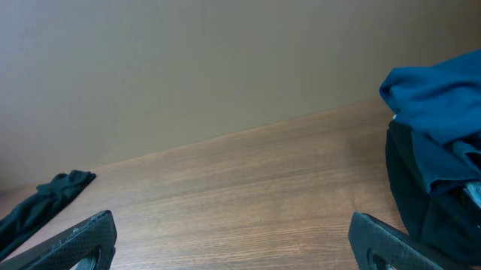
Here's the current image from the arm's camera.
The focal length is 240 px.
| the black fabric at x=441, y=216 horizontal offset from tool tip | 20.4 cm to the right |
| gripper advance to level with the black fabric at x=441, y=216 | 11.7 cm |
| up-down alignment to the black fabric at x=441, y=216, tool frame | 10.5 cm down |
